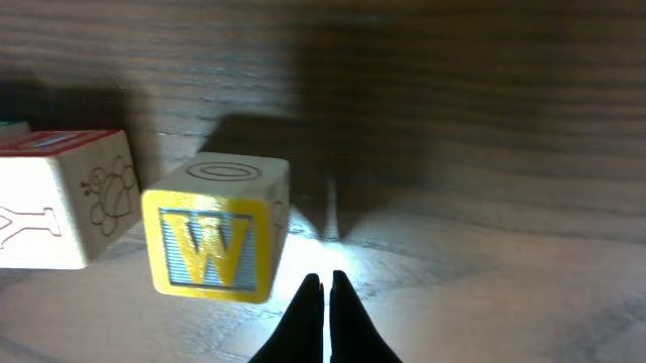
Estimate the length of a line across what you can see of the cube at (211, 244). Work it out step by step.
Actual span ~ 4.1 cm
Endpoints: (206, 298), (220, 153)
Span in the image = sqrt((220 - 206)**2 + (298 - 153)**2) = 146 px
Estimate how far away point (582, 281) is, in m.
0.11
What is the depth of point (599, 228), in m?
0.10
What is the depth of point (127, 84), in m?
0.10
